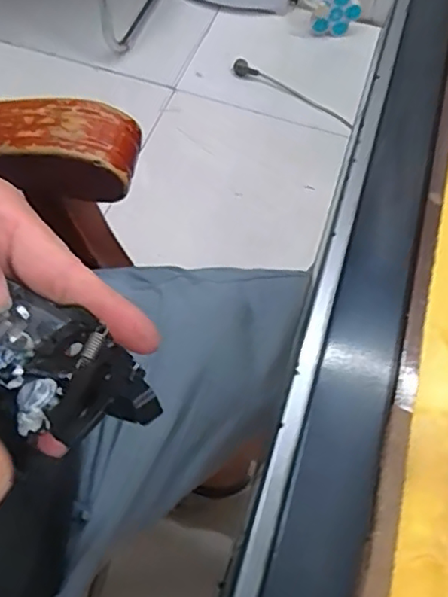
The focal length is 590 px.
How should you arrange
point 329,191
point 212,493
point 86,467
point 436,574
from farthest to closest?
point 329,191 → point 212,493 → point 86,467 → point 436,574

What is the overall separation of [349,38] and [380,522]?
1.57m

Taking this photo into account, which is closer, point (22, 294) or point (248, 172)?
point (22, 294)

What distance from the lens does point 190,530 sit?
37.29 inches

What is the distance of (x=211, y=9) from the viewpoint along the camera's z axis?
1585 mm

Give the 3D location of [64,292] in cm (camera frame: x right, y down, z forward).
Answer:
(-6.5, -0.3, 24.2)

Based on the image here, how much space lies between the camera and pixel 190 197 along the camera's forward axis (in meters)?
1.26

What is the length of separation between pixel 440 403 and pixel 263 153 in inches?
46.28

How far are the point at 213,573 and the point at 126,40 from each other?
1.24 metres

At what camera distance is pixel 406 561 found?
0.664 ft

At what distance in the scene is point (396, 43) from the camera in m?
0.35

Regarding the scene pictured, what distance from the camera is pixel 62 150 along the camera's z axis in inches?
16.31

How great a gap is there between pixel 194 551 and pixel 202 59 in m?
1.15

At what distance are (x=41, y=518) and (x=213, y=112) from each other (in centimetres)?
116.0

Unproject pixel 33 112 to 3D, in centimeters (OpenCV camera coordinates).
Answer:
(-14.0, -13.7, 43.3)

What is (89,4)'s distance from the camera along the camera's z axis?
1901 millimetres

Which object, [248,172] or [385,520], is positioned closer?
[385,520]

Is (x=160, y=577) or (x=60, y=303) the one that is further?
(x=160, y=577)

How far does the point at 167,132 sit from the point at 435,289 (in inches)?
46.17

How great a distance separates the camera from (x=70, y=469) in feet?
1.41

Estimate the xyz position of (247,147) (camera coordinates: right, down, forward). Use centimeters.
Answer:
(5.4, -34.9, 134.6)

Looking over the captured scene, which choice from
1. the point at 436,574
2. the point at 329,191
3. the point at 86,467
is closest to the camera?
the point at 436,574

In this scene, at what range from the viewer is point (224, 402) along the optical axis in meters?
0.43
